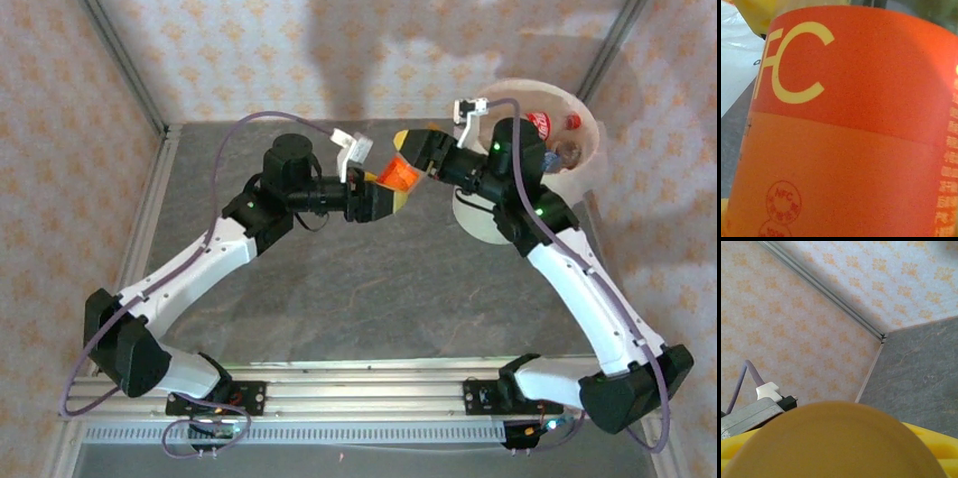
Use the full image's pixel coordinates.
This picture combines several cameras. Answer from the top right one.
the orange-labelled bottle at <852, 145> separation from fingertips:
4.8 cm
